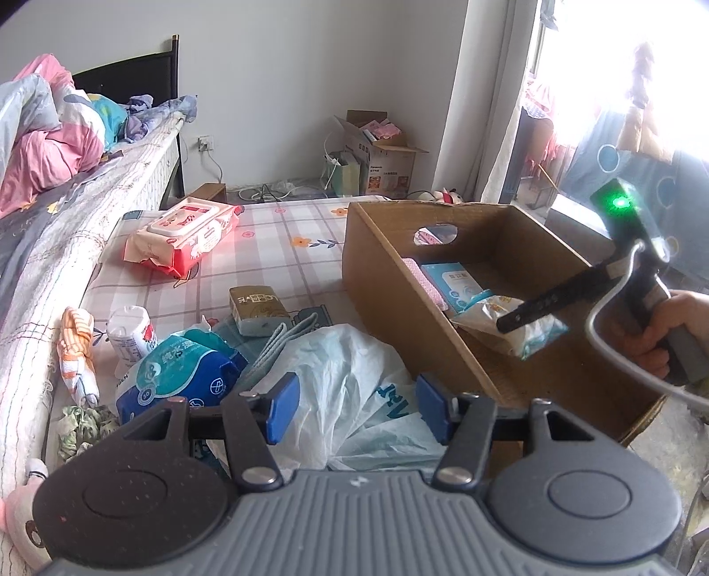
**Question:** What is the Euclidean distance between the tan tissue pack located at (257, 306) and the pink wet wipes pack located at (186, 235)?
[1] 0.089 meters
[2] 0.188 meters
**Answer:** 2

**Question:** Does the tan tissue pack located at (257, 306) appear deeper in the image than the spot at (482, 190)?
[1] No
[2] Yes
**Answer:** 1

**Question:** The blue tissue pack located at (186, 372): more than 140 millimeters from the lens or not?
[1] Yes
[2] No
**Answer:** 1

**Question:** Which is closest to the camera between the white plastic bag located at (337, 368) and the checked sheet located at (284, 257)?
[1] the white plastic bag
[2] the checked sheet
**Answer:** 1

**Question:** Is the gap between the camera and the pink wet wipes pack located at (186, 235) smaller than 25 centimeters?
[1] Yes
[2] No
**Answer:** 2

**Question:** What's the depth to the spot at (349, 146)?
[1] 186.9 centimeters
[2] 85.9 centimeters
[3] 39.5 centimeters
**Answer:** 1

